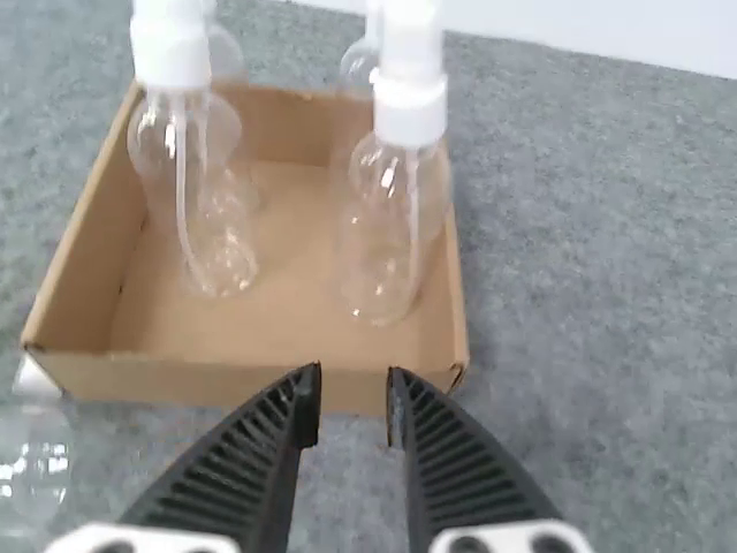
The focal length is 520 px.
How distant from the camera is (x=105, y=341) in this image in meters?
0.270

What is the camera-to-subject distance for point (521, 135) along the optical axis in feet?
1.285

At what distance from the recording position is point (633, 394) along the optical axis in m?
0.287

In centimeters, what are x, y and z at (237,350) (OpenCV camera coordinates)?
(-6.9, 4.2, 28.3)

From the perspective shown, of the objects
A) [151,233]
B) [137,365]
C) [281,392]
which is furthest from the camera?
[151,233]

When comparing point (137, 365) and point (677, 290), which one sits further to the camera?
point (677, 290)

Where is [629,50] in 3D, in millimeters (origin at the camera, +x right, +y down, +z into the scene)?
(236, -199, 467)

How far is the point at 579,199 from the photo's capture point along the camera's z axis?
1.183ft

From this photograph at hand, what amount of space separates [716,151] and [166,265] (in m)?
0.401

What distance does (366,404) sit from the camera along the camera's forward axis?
10.02 inches

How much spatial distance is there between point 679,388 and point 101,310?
313 millimetres

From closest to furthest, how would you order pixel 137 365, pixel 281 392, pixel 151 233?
1. pixel 281 392
2. pixel 137 365
3. pixel 151 233

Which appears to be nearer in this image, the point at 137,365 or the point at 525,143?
the point at 137,365

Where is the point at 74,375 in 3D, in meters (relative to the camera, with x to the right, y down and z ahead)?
(-0.129, 0.045, 0.232)

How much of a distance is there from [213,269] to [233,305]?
24 millimetres

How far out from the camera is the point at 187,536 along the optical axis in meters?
0.077

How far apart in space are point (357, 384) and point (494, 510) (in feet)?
0.528

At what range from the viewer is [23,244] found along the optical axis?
0.309 meters

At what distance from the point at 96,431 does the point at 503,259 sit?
24.4 cm

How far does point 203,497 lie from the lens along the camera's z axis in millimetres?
87

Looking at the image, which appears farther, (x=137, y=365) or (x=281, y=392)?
(x=137, y=365)

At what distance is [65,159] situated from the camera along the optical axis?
346 mm

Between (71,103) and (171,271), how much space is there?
0.172 meters
